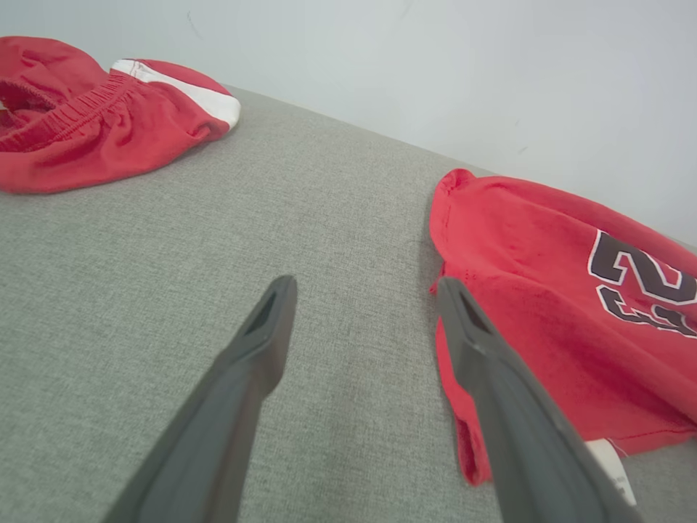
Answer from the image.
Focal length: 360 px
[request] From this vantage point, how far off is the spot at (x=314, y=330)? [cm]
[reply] about 18.9 centimeters
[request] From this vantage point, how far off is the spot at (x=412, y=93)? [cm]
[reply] about 58.6 centimeters
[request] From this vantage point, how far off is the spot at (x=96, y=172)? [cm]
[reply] about 23.0 centimeters
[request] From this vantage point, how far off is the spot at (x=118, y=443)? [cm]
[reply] about 13.7 centimeters
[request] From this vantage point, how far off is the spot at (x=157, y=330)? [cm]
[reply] about 17.1 centimeters
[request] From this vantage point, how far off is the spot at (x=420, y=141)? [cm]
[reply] about 62.4 centimeters
